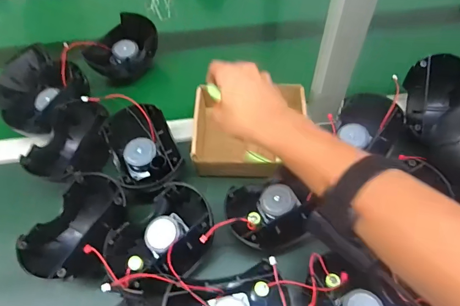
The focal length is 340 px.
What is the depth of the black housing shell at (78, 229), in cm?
43.1
